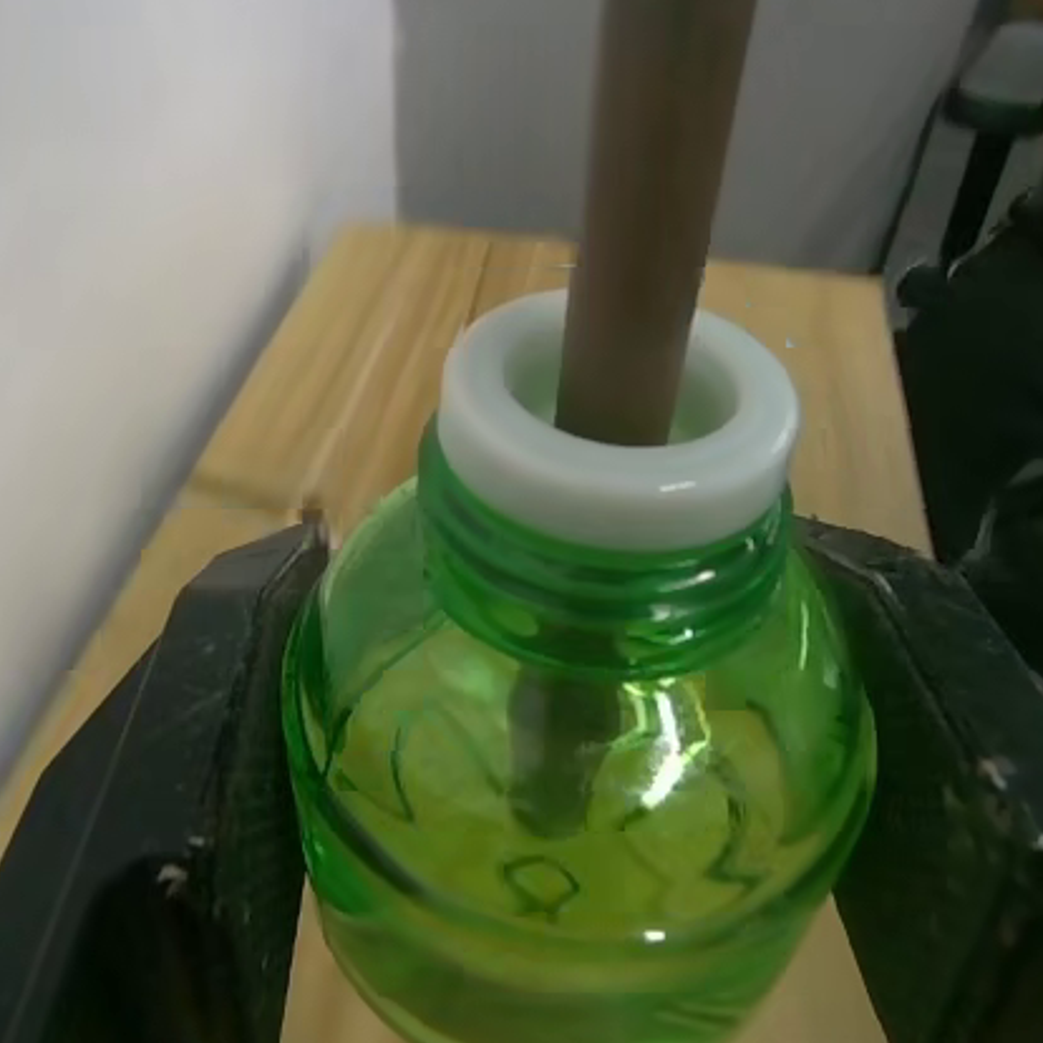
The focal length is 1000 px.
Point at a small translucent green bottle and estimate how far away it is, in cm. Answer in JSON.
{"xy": [578, 721], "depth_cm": 6.5}
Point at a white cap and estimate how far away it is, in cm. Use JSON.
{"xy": [691, 492], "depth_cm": 5.9}
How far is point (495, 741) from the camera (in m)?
0.066
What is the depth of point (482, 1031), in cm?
7.2
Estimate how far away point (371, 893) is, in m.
0.069
